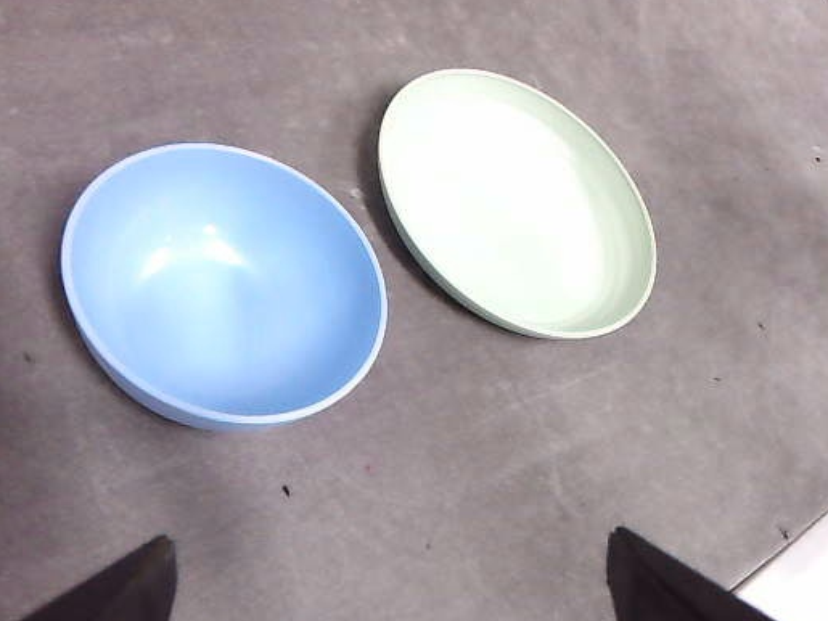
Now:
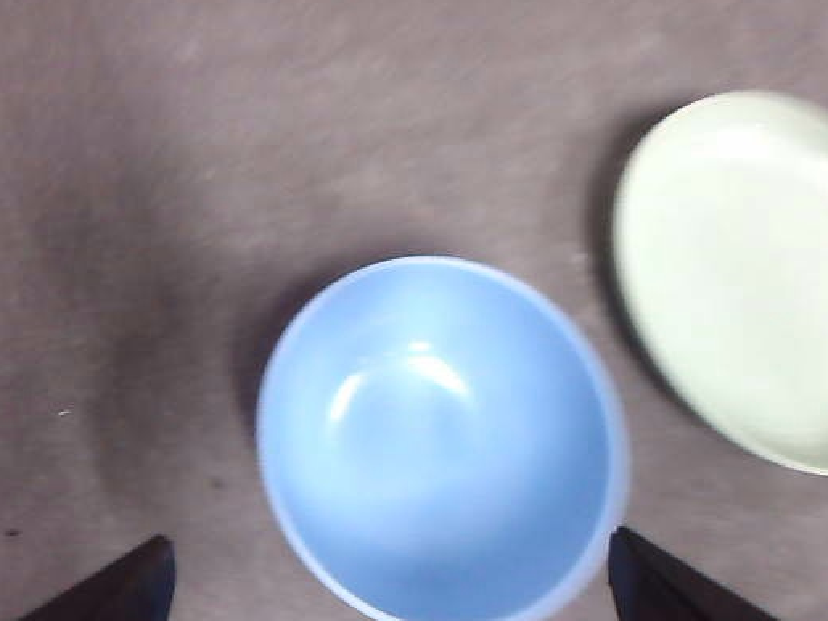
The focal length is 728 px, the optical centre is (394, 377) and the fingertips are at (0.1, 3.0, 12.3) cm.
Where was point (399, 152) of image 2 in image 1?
[191, 103]
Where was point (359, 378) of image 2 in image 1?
[156, 257]
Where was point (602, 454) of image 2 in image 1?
[373, 303]
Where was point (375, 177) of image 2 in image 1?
[170, 121]
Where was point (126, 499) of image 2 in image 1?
out of view
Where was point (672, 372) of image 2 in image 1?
[434, 264]
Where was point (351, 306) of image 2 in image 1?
[138, 182]
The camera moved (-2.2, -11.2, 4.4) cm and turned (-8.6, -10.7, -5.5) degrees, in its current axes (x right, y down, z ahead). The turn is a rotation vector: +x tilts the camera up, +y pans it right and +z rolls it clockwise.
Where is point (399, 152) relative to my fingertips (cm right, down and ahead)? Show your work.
Match in image 1: (191, 103)
Lens distortion: small
With the camera's turn undone = (191, 103) rotated by (8.6, 10.7, 5.5) degrees = (356, -32)
Disparity in y = -32 - 152 = -184 px
Pixels from centre = -32 - 377 = -409 px
Depth = (focal length * move down - pixels from centre * move ahead) / disparity = (728 * (-11.2) - (-409) * 4.4) / (-184) = (-8153.6 - (-1799.6)) / (-184) = -6354 / (-184) = 34.5 cm
Right of the camera = (x - centre x) * depth / focal length = (399 - 394) * 34.5 / 728 = 0.2 cm
Down from the camera = (y - centre y) * depth / focal length = (152 - 377) * 34.5 / 728 = -10.7 cm
From the fingertips = (right, down, depth) - fingertips = (0.2, -10.7, 34.5) - (0.1, 3.0, 12.3) = (0.1, -13.7, 22.2) cm
Would closing now pinch that exact spot? no
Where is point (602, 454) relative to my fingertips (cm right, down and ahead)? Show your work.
Match in image 1: (373, 303)
Lens distortion: small
With the camera's turn undone = (373, 303) rotated by (8.6, 10.7, 5.5) degrees = (524, 193)
Disparity in y = 193 - 454 = -261 px
Pixels from centre = 193 - 377 = -184 px
Depth = (focal length * move down - pixels from centre * move ahead) / disparity = (728 * (-11.2) - (-184) * 4.4) / (-261) = (-8153.6 - (-809.6)) / (-261) = -7344 / (-261) = 28.1 cm
Right of the camera = (x - centre x) * depth / focal length = (602 - 394) * 28.1 / 728 = 8.0 cm
Down from the camera = (y - centre y) * depth / focal length = (454 - 377) * 28.1 / 728 = 3.0 cm
From the fingertips = (right, down, depth) - fingertips = (8.0, 3.0, 28.1) - (0.1, 3.0, 12.3) = (7.9, 0.0, 15.8) cm
Would closing now pinch that exact spot? no
